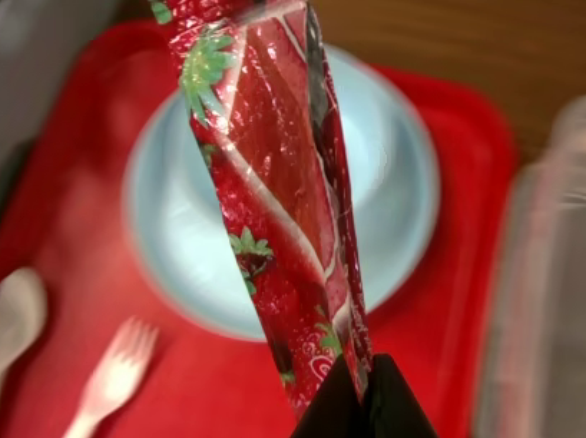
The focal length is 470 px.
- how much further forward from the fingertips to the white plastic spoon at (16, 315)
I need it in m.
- 0.144 metres
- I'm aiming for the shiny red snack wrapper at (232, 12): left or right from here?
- Left
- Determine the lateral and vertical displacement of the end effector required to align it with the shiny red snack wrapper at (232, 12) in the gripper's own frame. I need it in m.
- Left by 0.021 metres; up by 0.068 metres
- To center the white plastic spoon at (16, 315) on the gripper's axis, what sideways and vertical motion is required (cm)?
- Left by 20.4 centimetres; down by 9.9 centimetres
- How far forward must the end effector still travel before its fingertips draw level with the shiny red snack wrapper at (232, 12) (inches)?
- 0.3 inches
